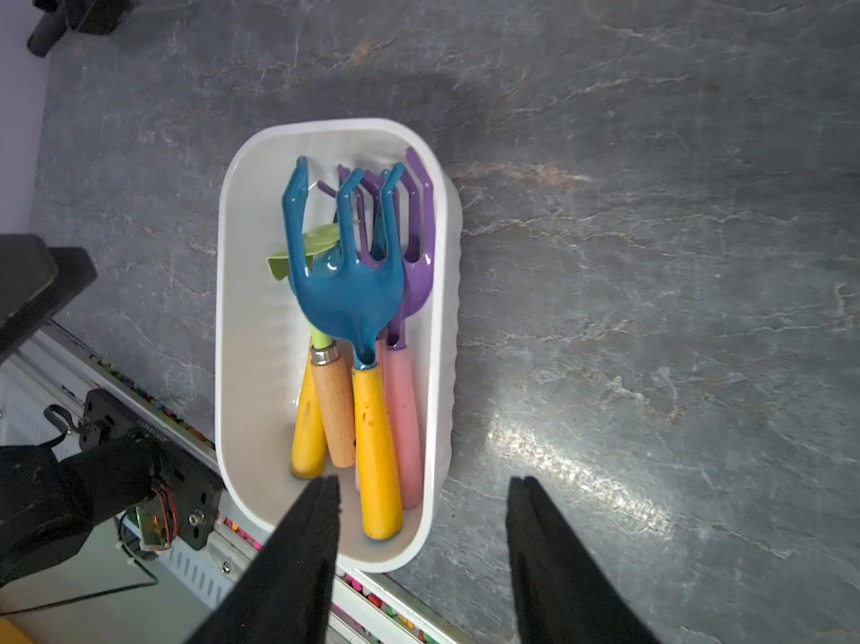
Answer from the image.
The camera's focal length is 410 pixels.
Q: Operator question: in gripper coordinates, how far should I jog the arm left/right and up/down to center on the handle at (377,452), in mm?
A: It's 27 mm left and 114 mm down.
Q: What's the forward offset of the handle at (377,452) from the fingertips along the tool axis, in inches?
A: 4.5 in.
